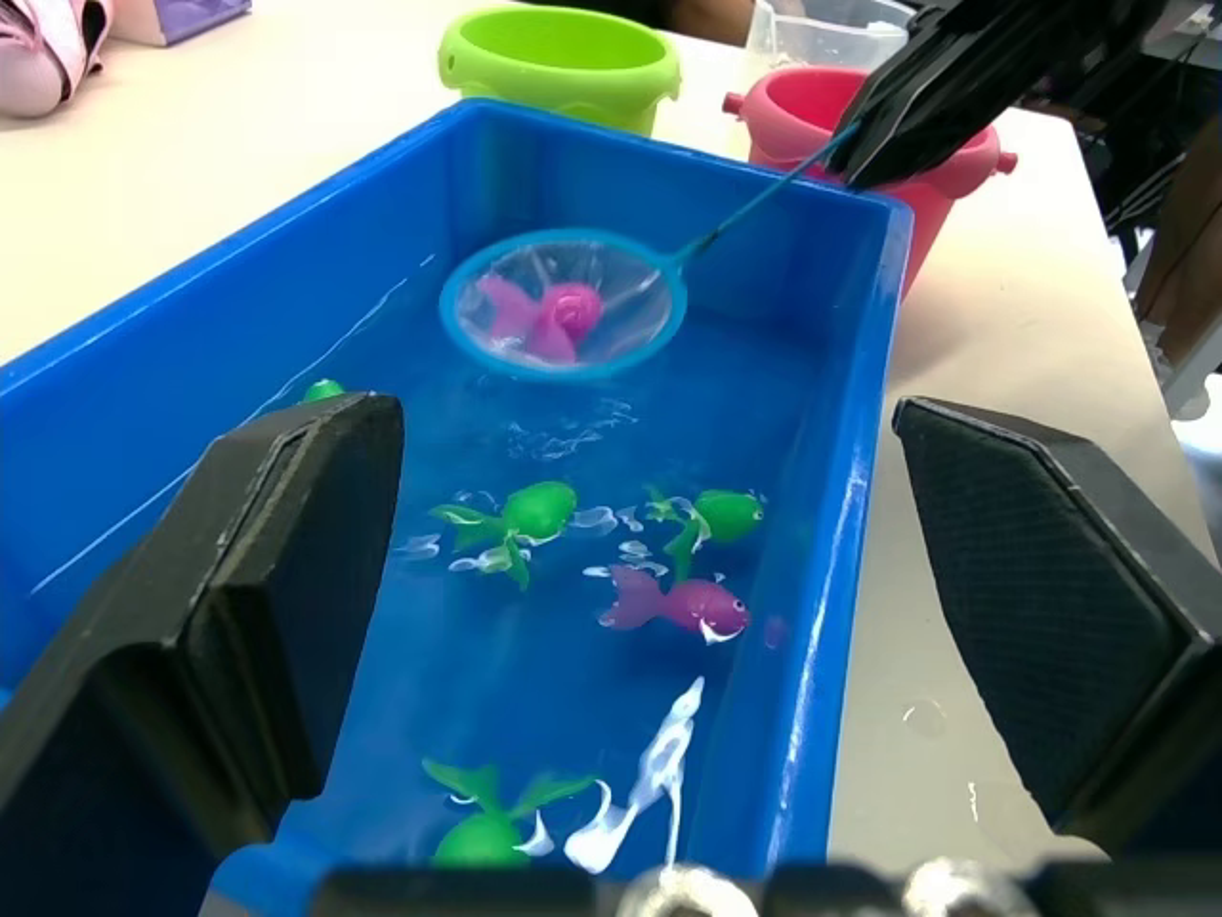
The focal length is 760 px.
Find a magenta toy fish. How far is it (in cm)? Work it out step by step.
Pixel: (707, 610)
Edges: (619, 597), (749, 620)
Size in the image = √((749 − 619)² + (620 − 597)²) = 132 px
Physical size ≈ 3.7 cm
Depth = focal length × physical size / size in the image = 760 × 3.7 / 132 = 21.3 cm
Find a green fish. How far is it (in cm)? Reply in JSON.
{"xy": [537, 514], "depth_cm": 22.5}
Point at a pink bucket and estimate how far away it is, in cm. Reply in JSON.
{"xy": [778, 123], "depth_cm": 28.3}
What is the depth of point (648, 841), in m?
0.167
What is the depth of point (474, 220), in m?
0.339
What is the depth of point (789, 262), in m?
0.284
